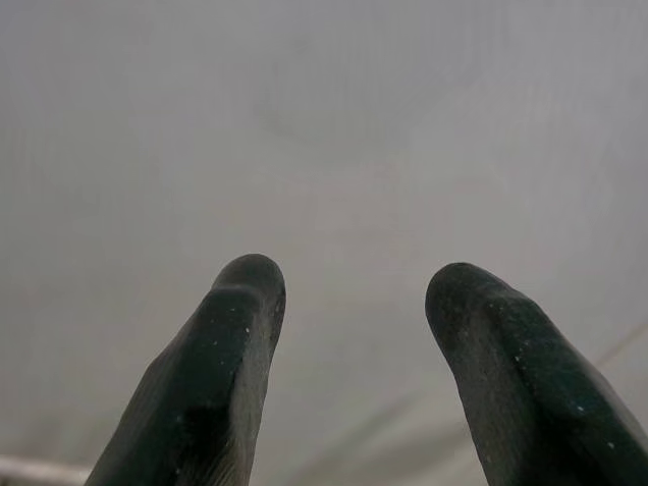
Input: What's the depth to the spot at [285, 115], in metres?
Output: 0.199 m from the camera.
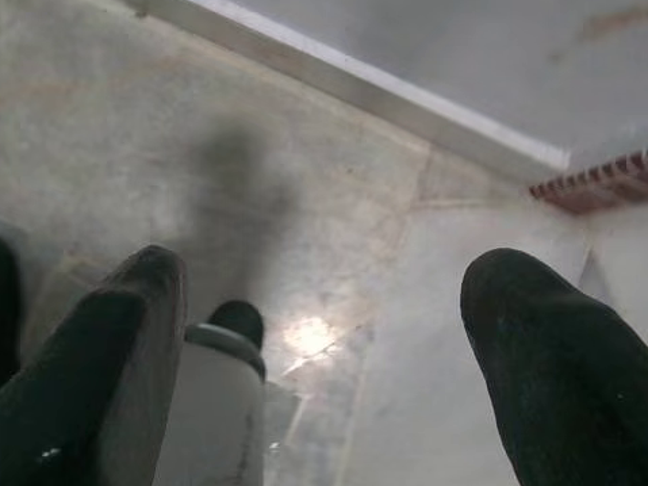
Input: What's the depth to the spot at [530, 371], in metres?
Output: 0.077 m from the camera.
